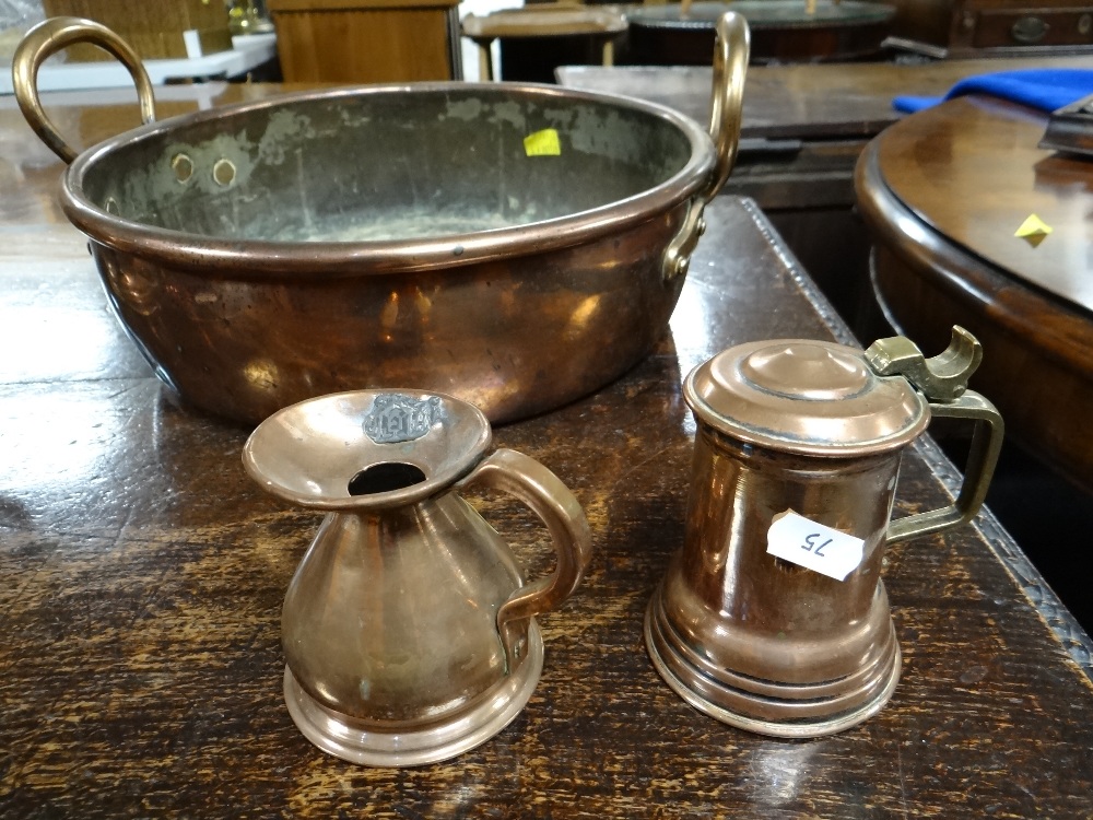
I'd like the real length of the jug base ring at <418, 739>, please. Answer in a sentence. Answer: Based on the photo, the length of the jug base ring at <418, 739> is estimated at 7.7 centimetres.
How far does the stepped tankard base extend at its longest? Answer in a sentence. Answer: Judging from the image, the stepped tankard base is about 8.1 centimetres long.
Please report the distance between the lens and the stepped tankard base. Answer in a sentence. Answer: The stepped tankard base appears at a camera distance of 39.6 centimetres.
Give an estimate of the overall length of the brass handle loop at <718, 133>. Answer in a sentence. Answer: The overall length of the brass handle loop at <718, 133> works out to 13.4 centimetres.
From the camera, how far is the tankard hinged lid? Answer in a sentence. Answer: The camera is separated from the tankard hinged lid by 36.2 centimetres.
